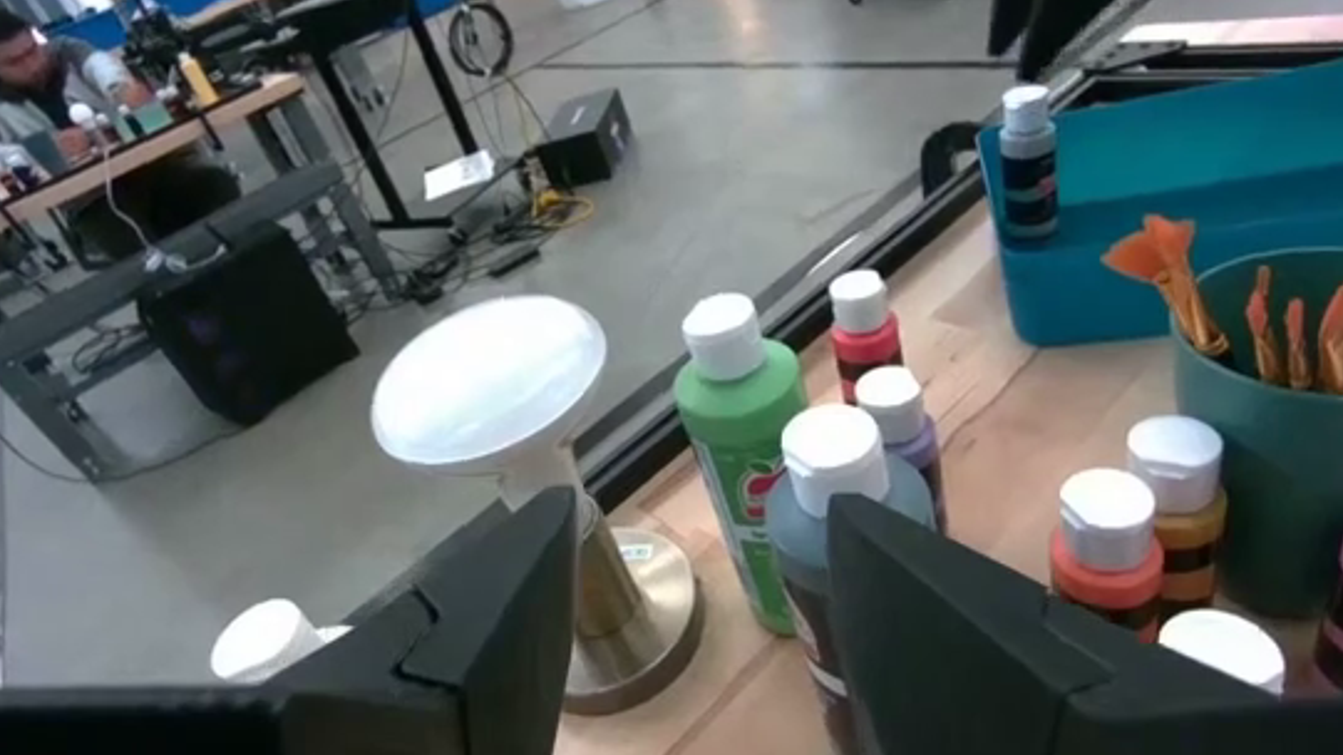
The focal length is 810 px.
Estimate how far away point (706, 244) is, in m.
2.576
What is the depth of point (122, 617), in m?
1.963
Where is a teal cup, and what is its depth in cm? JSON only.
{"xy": [1314, 445], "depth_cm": 24.7}
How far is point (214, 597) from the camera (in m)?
1.922
